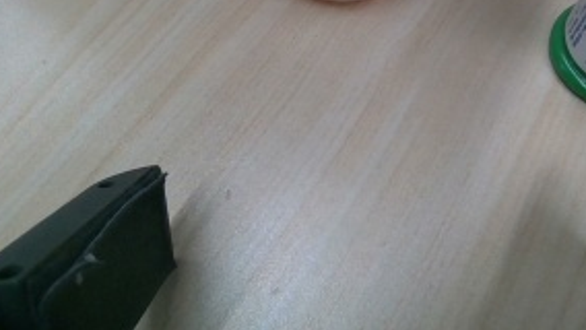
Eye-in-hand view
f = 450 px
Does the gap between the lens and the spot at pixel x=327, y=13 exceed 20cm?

No.

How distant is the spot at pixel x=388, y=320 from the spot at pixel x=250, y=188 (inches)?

About 1.7in.

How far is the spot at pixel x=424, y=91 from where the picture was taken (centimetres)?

About 11.5cm.

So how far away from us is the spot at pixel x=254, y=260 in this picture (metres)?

About 0.100m.

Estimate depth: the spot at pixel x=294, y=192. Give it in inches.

About 4.2in.

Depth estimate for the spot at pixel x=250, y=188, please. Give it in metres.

About 0.107m.

